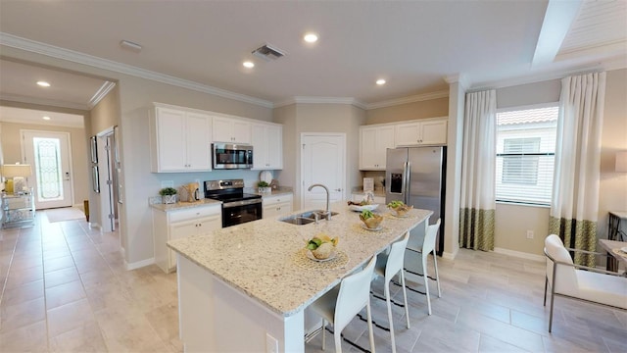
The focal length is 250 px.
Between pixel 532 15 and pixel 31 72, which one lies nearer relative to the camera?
pixel 532 15

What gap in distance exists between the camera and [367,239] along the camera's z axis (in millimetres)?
1898

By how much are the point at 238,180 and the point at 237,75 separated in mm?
1838

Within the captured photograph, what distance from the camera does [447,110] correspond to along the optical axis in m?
4.25

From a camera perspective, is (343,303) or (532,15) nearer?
(343,303)

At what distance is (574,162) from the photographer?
130 inches

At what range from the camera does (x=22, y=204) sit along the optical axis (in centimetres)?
579

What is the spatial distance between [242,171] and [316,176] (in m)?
1.40

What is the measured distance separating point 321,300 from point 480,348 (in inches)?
55.8

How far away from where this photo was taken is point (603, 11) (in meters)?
2.28

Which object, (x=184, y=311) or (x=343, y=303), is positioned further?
(x=184, y=311)

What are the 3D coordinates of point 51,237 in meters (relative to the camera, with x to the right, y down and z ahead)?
(-4.96, 1.16, 4.68)

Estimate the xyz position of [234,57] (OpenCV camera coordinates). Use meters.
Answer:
(-0.92, -1.39, 2.89)

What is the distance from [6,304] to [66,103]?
3958 mm

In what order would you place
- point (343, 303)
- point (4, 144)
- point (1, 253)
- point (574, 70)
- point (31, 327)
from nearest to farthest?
1. point (343, 303)
2. point (31, 327)
3. point (574, 70)
4. point (1, 253)
5. point (4, 144)

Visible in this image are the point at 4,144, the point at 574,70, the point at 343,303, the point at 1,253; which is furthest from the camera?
the point at 4,144

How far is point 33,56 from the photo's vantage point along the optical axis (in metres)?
2.57

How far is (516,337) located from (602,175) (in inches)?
105

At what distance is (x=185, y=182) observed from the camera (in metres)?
3.87

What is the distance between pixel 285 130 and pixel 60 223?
5.75m

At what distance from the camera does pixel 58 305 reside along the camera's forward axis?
2.53 metres

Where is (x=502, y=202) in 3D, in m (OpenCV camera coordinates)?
(3.01, 0.41, 3.95)

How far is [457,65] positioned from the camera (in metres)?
3.13
